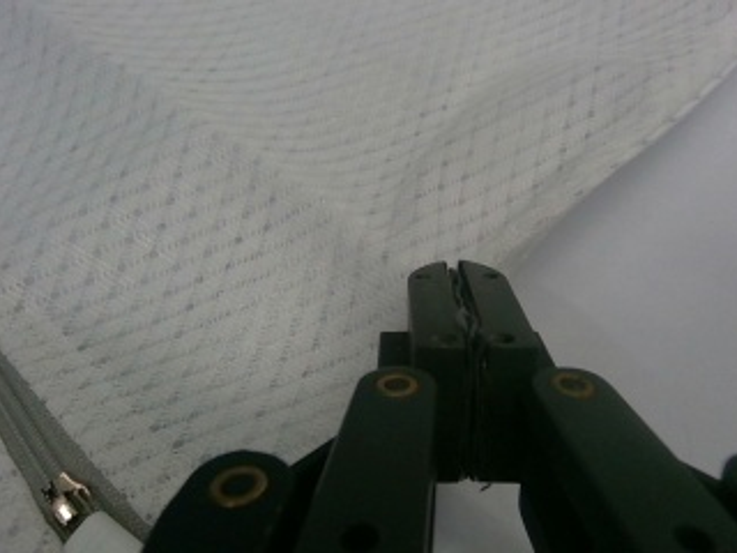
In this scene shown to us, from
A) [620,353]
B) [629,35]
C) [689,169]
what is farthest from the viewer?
[629,35]

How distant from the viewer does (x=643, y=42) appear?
0.177 meters

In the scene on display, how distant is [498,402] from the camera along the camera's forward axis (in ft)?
0.253

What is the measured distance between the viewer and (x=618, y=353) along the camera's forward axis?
0.423 ft

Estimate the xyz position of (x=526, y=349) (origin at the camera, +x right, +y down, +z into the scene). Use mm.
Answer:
(25, 11, 76)

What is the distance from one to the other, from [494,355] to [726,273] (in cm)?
10.6

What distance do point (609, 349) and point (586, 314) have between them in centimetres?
1.1

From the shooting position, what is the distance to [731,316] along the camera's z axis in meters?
0.133

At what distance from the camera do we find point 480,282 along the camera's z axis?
99 millimetres

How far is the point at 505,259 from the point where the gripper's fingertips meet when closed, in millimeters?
31

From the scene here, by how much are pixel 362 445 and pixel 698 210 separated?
140mm

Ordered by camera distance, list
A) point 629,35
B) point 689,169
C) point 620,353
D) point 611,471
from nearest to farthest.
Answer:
point 611,471 → point 620,353 → point 689,169 → point 629,35

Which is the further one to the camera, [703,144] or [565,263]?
[703,144]

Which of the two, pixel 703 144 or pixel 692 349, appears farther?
pixel 703 144

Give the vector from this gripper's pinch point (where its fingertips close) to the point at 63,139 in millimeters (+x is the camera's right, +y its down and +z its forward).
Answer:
(-107, -47, 43)

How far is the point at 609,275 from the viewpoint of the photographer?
0.453 ft

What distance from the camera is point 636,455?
0.181 ft

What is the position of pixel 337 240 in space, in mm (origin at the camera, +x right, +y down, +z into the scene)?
(-9, -10, 146)

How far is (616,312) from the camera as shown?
134mm

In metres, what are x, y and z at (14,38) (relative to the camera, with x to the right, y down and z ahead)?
(-0.111, -0.075, 0.166)

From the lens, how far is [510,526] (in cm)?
10.1

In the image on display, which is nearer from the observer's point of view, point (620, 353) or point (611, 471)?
point (611, 471)

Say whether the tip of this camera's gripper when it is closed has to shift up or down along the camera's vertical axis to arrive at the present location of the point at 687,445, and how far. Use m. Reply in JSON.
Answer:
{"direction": "down", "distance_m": 0.037}

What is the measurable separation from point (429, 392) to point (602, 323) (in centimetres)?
8.3

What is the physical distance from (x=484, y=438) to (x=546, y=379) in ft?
0.050

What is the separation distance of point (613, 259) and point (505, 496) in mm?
77

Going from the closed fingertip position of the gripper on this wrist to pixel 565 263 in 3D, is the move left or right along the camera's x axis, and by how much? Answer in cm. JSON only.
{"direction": "right", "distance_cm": 3.6}
